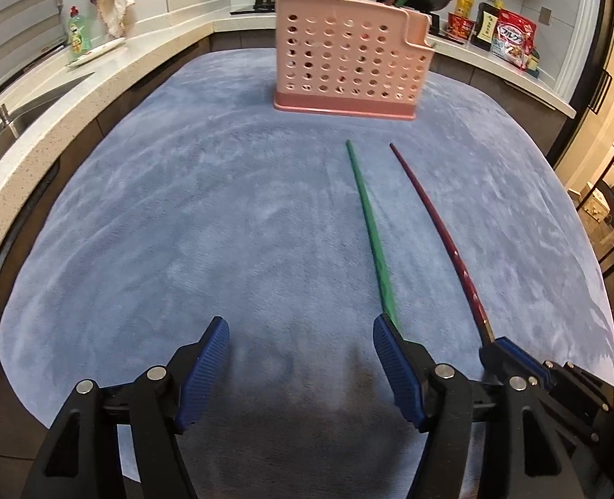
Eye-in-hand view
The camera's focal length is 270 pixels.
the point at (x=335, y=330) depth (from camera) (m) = 0.158
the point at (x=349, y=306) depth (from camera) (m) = 0.167
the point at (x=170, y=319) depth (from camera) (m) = 0.151
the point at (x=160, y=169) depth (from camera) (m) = 0.223
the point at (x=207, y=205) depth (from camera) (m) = 0.201
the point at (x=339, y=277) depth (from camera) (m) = 0.177
